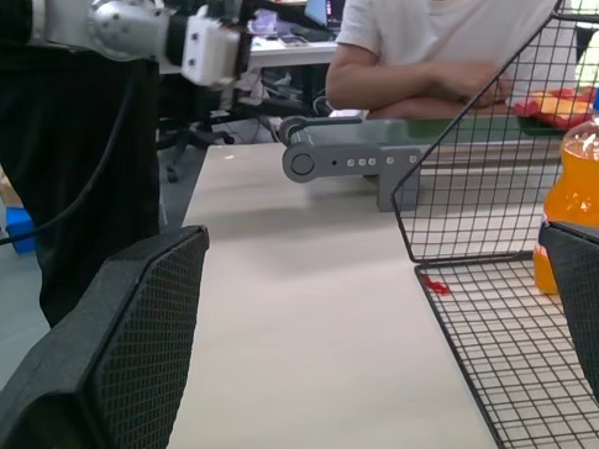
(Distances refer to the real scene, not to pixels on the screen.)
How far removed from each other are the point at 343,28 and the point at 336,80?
0.343ft

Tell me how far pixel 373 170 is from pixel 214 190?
0.655 feet

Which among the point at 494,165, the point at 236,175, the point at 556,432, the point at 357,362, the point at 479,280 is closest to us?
the point at 556,432

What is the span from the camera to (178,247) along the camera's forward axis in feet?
0.29

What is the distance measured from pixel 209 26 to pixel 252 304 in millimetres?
222

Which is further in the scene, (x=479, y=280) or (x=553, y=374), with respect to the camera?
(x=479, y=280)

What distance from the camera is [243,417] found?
0.946 ft

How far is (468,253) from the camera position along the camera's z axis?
0.43m

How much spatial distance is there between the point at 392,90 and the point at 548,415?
65.7 cm

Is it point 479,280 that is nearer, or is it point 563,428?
point 563,428

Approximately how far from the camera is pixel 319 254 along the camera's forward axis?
0.44 meters

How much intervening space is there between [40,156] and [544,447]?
85.8cm

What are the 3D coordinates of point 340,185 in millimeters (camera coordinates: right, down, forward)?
(49, -47, 580)

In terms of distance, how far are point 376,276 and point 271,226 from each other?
13.6cm

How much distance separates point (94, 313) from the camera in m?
0.07

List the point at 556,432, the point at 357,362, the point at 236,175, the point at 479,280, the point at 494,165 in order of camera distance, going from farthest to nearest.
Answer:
the point at 236,175, the point at 494,165, the point at 479,280, the point at 357,362, the point at 556,432

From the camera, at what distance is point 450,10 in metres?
0.83

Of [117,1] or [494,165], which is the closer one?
[117,1]

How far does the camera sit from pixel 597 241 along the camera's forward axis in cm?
7.9

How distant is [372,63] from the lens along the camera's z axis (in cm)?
90.4

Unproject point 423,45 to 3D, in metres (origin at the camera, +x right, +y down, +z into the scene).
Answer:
(0.224, -0.327, 0.868)

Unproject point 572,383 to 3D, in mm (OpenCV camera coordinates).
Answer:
(169, 99, 294)

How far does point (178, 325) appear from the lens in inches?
3.25
